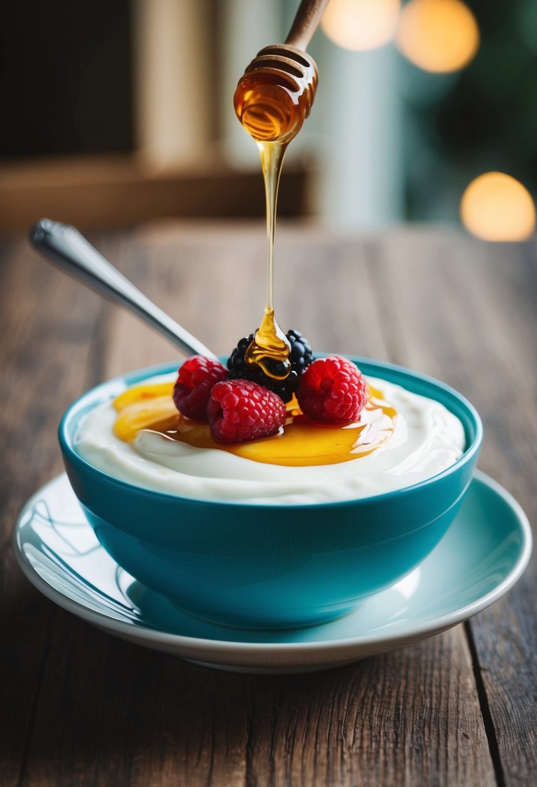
The distance separating the red raspberry near <243, 411> and the teal bowl near <270, 536> is roughly 4 cm.
The spoon near <108, 280> lies at roughly 51 cm from the camera.
The distance between the lens and point <358, 526> is 39 cm.
